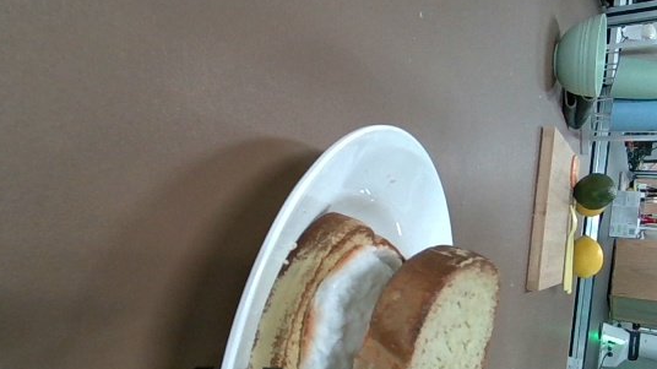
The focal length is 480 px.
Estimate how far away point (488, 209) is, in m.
0.474
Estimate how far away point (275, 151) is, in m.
0.201
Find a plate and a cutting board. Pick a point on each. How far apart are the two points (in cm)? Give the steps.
Plate: pixel (375, 177), depth ≈ 22.3 cm
Cutting board: pixel (554, 189), depth ≈ 72.3 cm
Difference across the image ≈ 38.9 cm
Depth difference = 72.3 - 22.3 = 50.0 cm
Distance = √(difference across the image² + depth difference²) = √(38.9² + 50.0²) = 63.3 cm
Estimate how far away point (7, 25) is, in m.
0.115
